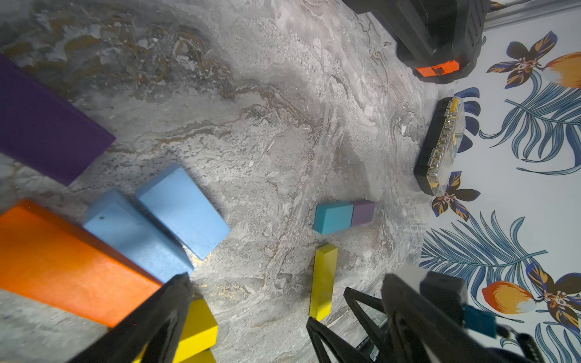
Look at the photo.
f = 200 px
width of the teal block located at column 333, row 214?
3 centimetres
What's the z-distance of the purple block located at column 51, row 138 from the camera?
9 centimetres
